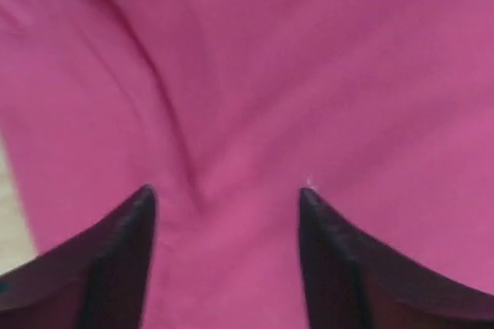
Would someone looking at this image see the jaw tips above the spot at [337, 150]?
no
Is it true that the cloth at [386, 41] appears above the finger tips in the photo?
yes
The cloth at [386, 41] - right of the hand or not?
yes
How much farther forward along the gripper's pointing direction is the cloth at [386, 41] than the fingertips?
9.4 cm
